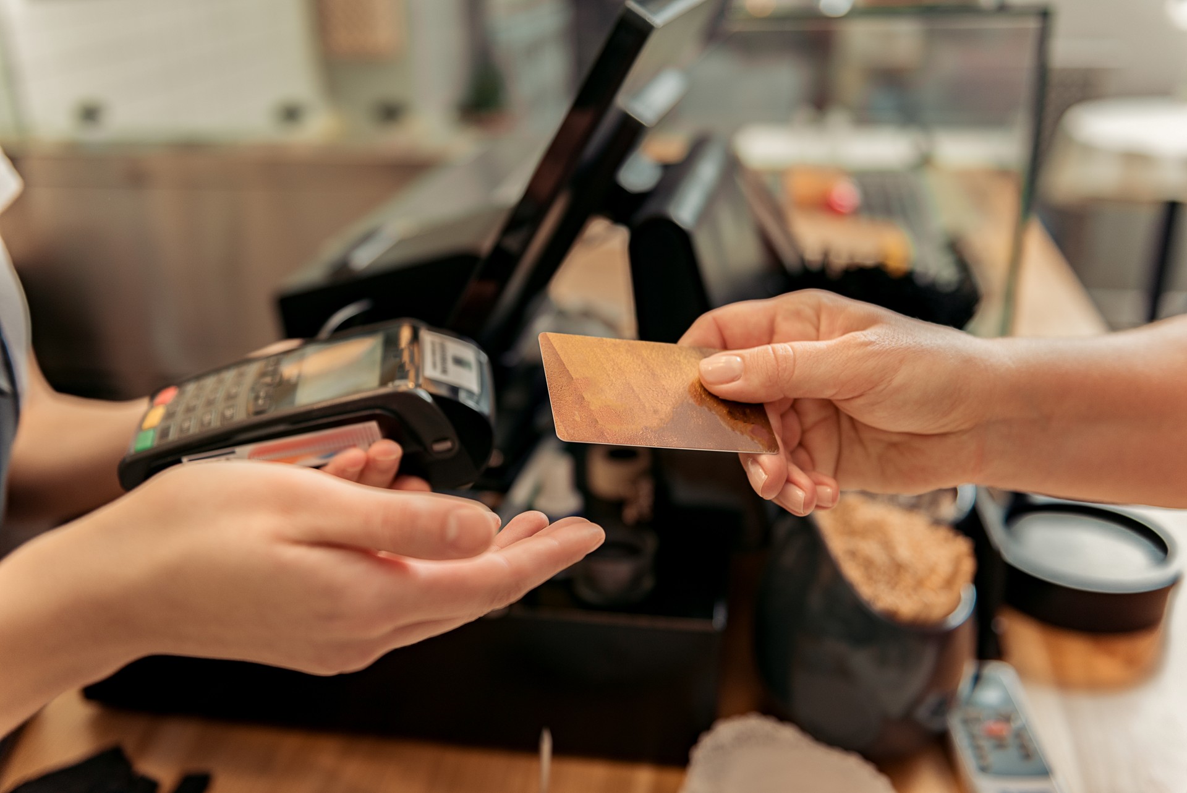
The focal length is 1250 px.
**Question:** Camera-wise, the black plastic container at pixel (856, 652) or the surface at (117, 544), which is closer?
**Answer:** surface at (117, 544)

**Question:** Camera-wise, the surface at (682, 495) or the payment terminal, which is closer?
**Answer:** payment terminal

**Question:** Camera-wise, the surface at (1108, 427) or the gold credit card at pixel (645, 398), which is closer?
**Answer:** gold credit card at pixel (645, 398)

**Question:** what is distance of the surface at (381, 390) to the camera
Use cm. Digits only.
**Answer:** 48.1

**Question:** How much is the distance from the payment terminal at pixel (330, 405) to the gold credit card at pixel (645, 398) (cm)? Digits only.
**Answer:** 12.5

